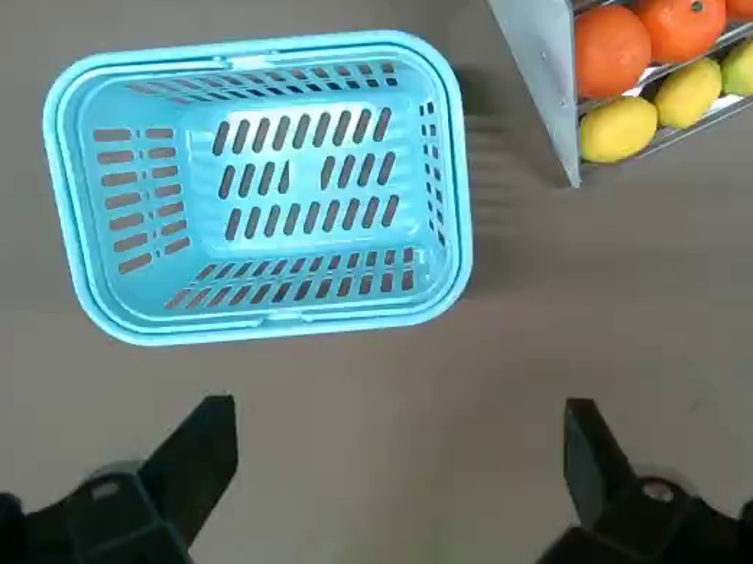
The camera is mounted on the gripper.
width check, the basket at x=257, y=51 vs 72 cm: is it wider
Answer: no
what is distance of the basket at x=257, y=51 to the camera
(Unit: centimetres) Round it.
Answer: roughly 42 cm
